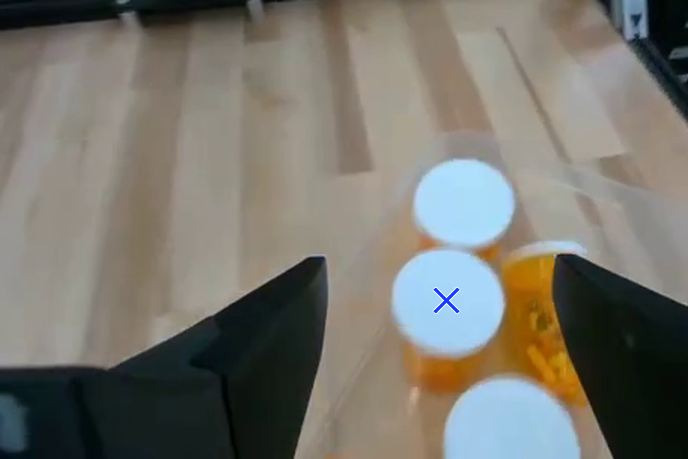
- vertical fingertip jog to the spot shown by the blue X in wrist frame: down: 1.9 inches
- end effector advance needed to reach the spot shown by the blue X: 2.7 inches
